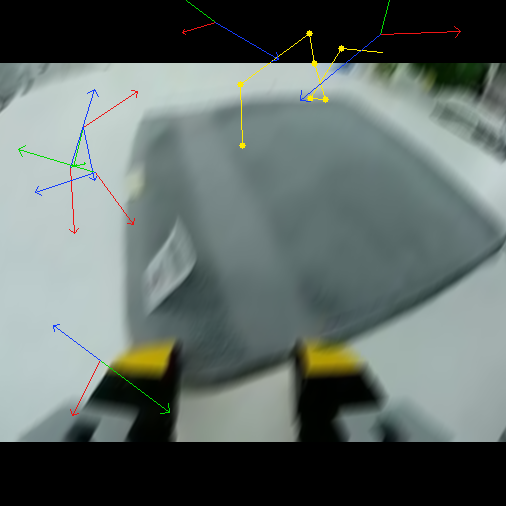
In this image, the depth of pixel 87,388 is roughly 4.6 in.
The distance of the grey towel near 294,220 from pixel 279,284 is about 2.5 in.
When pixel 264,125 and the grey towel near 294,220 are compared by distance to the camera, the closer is the grey towel near 294,220.
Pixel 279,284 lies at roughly 6.9 in from the camera.
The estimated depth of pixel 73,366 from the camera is 4.8 in.
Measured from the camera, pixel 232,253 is 7.4 in away.
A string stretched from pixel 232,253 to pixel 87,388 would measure 5.1 in.
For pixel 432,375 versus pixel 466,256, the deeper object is pixel 466,256.
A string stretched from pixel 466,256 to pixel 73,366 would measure 12.8 in.
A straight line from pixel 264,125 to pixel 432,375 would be 13.3 in long.
